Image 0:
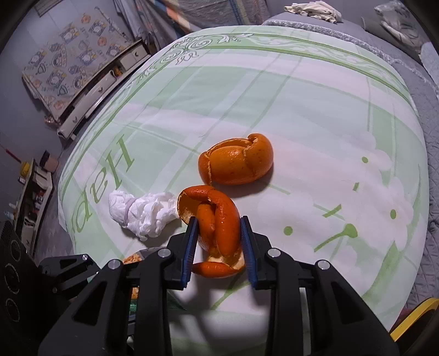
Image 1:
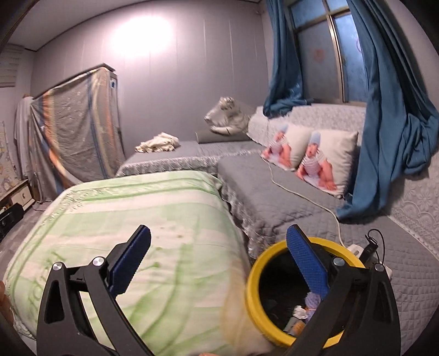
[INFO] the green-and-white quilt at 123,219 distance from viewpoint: 16.6 inches.
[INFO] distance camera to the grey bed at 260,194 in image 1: 31.6 inches.
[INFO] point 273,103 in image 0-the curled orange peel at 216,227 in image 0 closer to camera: The curled orange peel at 216,227 in image 0.
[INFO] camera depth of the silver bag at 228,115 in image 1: 84.4 inches.
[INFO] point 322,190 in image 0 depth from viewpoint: 5.1 inches.
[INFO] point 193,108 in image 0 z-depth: 8.9 inches.
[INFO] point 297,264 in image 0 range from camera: 2.8 inches.
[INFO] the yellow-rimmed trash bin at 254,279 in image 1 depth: 10.2 inches.
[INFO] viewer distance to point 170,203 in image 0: 6.2 inches.
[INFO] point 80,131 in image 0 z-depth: 68.9 inches.
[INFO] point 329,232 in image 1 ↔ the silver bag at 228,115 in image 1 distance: 77.6 inches.
